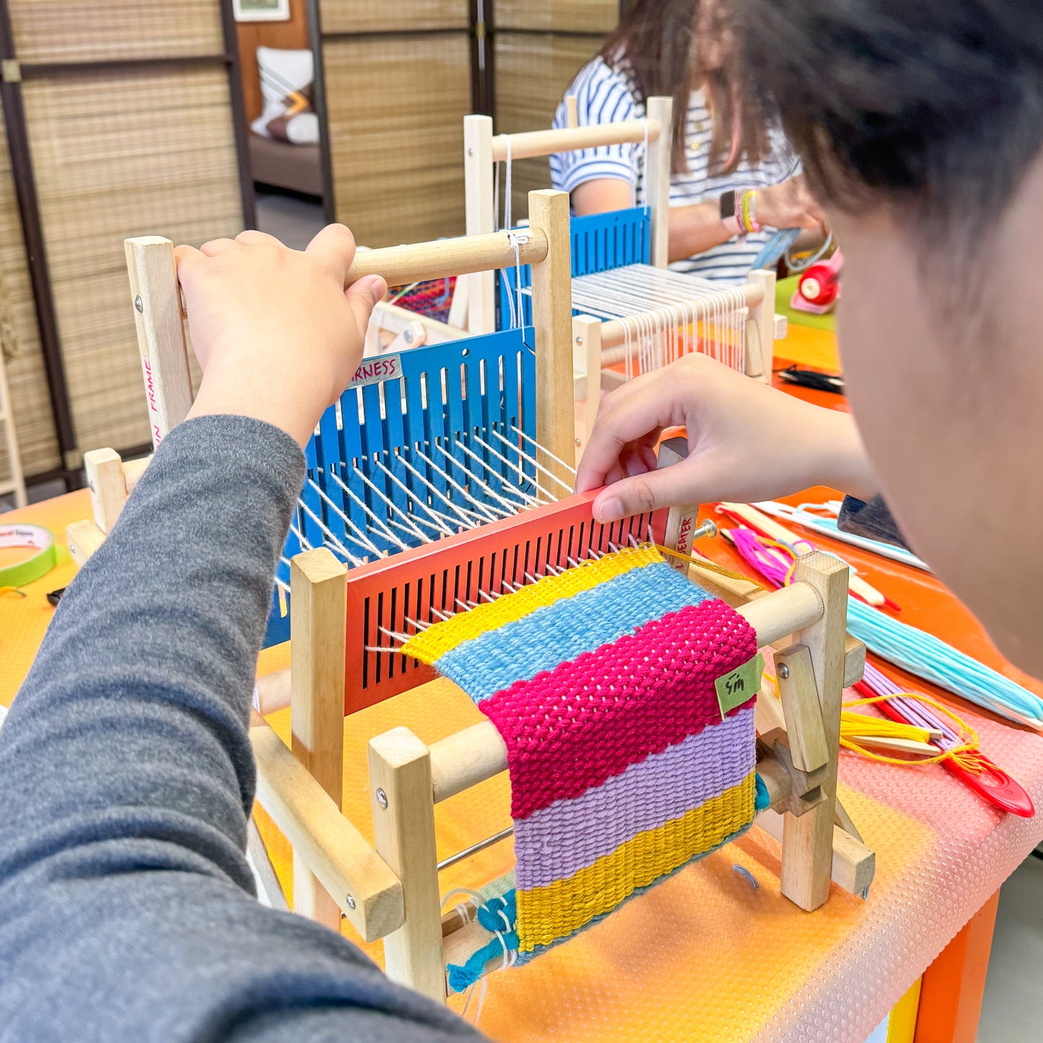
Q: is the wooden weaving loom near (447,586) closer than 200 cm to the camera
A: Yes
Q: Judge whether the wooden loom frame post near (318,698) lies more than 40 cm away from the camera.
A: Yes
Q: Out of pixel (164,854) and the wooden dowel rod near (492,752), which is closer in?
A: I'd say pixel (164,854).
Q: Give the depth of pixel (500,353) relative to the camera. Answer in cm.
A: The depth is 86.0 cm.
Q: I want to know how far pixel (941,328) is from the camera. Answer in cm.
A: The camera is 43.4 cm from pixel (941,328).
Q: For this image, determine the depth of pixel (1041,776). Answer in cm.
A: Close to 89.7 cm.
